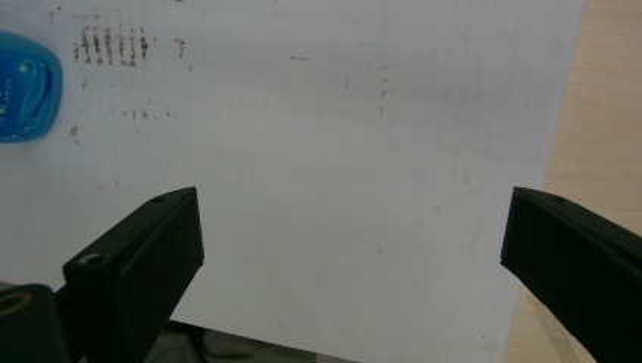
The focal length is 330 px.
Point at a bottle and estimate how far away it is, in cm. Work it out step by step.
Position in the image: (24, 85)
Edge pixels: (31, 40), (31, 139)
Apparent span = 139 - 40 = 99 px
Actual span ≈ 8.1 cm
Distance from the camera = focal length · actual span / apparent span = 330 · 8.1 / 99 = 27.0 cm
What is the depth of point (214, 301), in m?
0.288
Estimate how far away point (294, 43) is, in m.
0.240
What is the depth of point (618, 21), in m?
0.210
